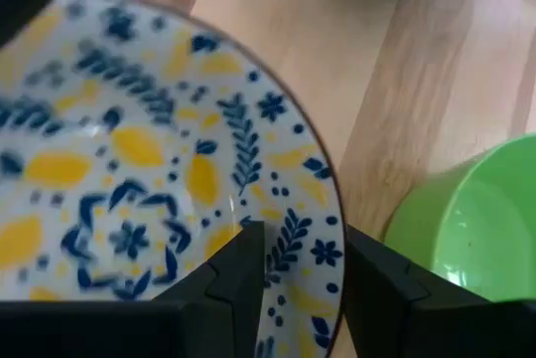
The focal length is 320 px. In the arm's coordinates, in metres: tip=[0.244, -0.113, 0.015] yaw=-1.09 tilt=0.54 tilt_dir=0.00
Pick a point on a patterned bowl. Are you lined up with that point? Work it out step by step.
Patterned bowl: pixel (134, 140)
Where the gripper would land: (300, 238)
Error right in the picture ≈ -0.056 m
Error up in the picture ≈ 0.035 m
Picture right, in the arm's axes = (cos(yaw), sin(yaw)) = (cos(-1.09), sin(-1.09)) = (0.462, -0.887)
Picture up, in the arm's axes = (-sin(yaw), cos(yaw)) = (0.887, 0.462)
Move = error right × picture right + error up × picture up = -0.056 × (0.462, -0.887) + 0.035 × (0.887, 0.462) = (0.005, 0.066) m
Target = tip + move = (0.244, -0.113) + (0.005, 0.066) = (0.249, -0.047) m
Distance to move = √(0.005² + 0.066²) = 0.066 m
Lined up (within 0.02 m)? 0.066 ≥ 0.02, so no
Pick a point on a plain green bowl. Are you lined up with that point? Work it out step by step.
Plain green bowl: pixel (487, 225)
Where the gripper would land: (300, 238)
Error right in the picture ≈ 0.121 m
Error up in the picture ≈ 0.003 m
Picture right, in the arm's axes = (cos(yaw), sin(yaw)) = (cos(-1.09), sin(-1.09)) = (0.462, -0.887)
Picture up, in the arm's axes = (-sin(yaw), cos(yaw)) = (0.887, 0.462)
Move = error right × picture right + error up × picture up = 0.121 × (0.462, -0.887) + 0.003 × (0.887, 0.462) = (0.059, -0.106) m
Target = tip + move = (0.244, -0.113) + (0.059, -0.106) = (0.303, -0.219) m
Distance to move = √(0.059² + (-0.106)²) = 0.121 m
Lined up (within 0.02 m)? 0.121 ≥ 0.02, so no
